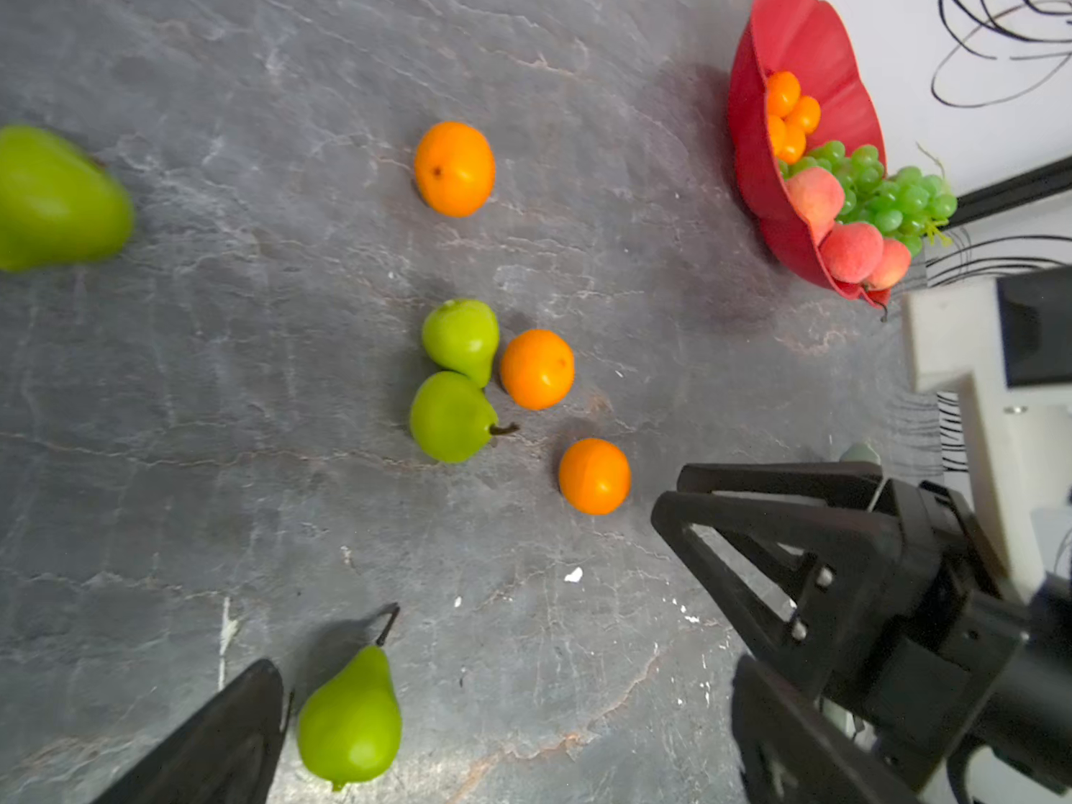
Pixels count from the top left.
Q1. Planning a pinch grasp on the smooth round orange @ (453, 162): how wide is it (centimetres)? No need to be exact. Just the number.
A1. 3

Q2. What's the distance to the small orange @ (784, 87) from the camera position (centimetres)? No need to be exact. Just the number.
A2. 39

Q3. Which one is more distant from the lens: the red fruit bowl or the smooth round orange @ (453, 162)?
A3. red fruit bowl

